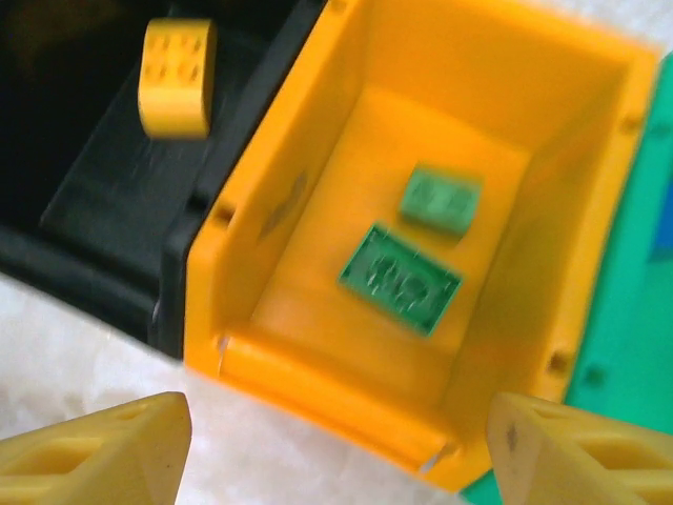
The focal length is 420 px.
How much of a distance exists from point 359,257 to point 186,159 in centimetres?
10.7

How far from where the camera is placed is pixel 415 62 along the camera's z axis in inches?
7.64

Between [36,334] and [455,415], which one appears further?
[36,334]

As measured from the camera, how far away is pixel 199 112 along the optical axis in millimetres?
208

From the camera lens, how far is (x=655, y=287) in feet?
0.682

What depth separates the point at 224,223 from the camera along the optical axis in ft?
0.432

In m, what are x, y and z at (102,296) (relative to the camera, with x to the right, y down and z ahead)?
(-0.095, 0.016, 0.167)

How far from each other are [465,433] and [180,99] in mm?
199

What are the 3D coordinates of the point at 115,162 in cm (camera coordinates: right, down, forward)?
(-11.7, -5.0, 21.7)

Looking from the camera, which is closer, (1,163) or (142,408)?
(142,408)

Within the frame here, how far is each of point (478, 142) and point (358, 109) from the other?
0.222ft

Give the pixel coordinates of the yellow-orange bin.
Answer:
(327,384)

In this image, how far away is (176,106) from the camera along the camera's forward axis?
0.207 metres

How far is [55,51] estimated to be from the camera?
18.1cm

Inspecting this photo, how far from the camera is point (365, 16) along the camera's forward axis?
0.548ft

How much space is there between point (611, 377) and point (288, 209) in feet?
0.430

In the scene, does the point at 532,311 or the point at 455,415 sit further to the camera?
the point at 455,415

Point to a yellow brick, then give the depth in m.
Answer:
(177, 77), 0.206 m

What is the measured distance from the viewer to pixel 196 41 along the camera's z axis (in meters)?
0.209
